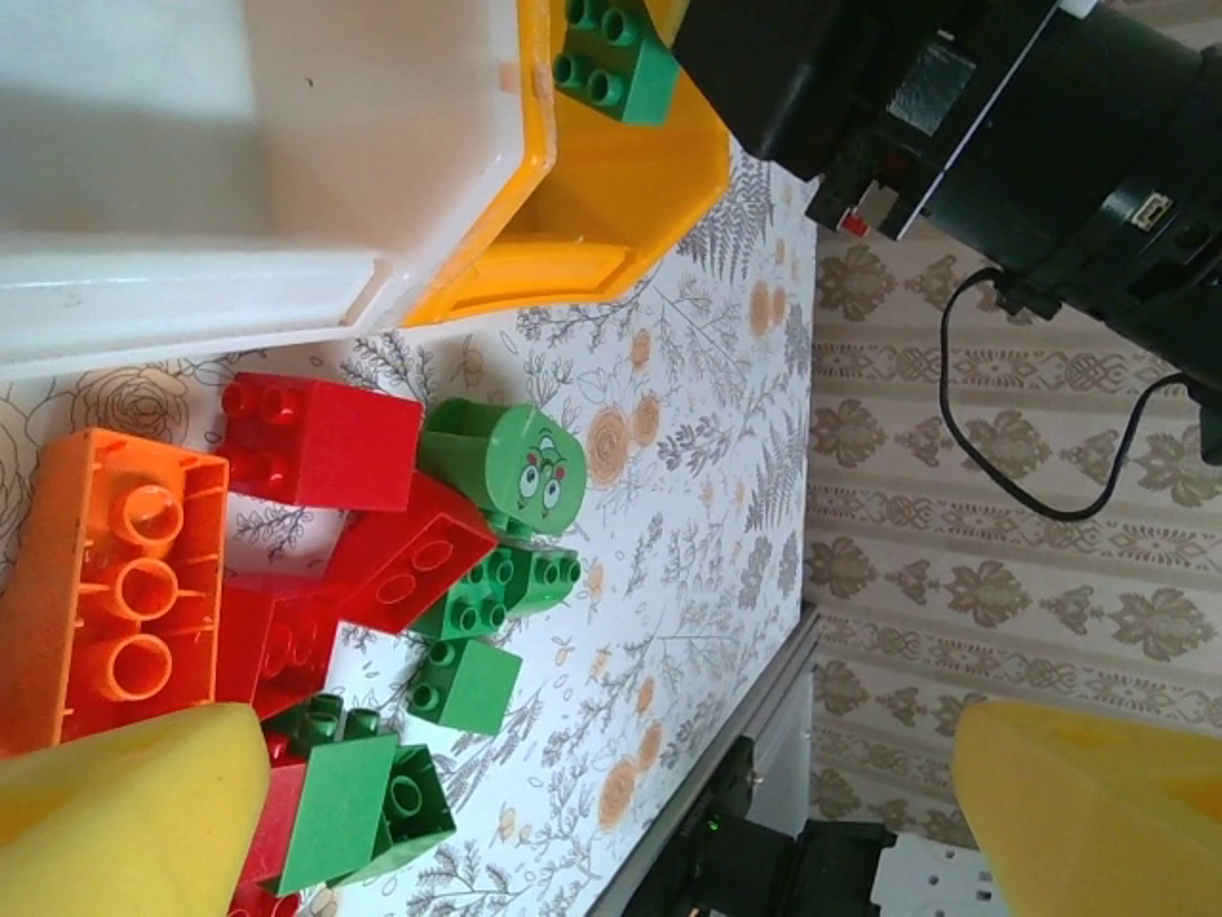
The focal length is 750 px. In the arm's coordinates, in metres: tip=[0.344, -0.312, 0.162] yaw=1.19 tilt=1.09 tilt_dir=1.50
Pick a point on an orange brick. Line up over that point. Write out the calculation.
Orange brick: pixel (115, 583)
Going straight down, the gripper lands at: (124, 586)
Gap right in the image ≈ -0.001 m
Gap up in the image ≈ 0.001 m
Image right, in the arm's axes = (cos(yaw), sin(yaw)) = (cos(1.19), sin(1.19)) = (0.372, 0.928)
Image up, in the arm's axes = (-sin(yaw), cos(yaw)) = (-0.928, 0.372)
Move = gap right × image right + gap up × image up = -0.001 × (0.372, 0.928) + 0.001 × (-0.928, 0.372) = (-0.001, -0.001) m
Goal = tip + move = (0.344, -0.312) + (-0.001, -0.001) = (0.343, -0.313) m
Length of the move = √((-0.001)² + (-0.001)²) = 0.001 m
Lined up already (within 0.02 m)? 0.001 < 0.02, so yes
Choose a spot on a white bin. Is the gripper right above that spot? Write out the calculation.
White bin: pixel (230, 134)
Going straight down, the gripper lands at: (124, 586)
Gap right in the image ≈ 0.048 m
Gap up in the image ≈ 0.100 m
Image right, in the arm's axes = (cos(yaw), sin(yaw)) = (cos(1.19), sin(1.19)) = (0.372, 0.928)
Image up, in the arm's axes = (-sin(yaw), cos(yaw)) = (-0.928, 0.372)
Move = gap right × image right + gap up × image up = 0.048 × (0.372, 0.928) + 0.100 × (-0.928, 0.372) = (-0.075, 0.082) m
Goal = tip + move = (0.344, -0.312) + (-0.075, 0.082) = (0.269, -0.230) m
Length of the move = √((-0.075)² + 0.082²) = 0.111 m
Lined up (within 0.02 m)? 0.111 ≥ 0.02, so no
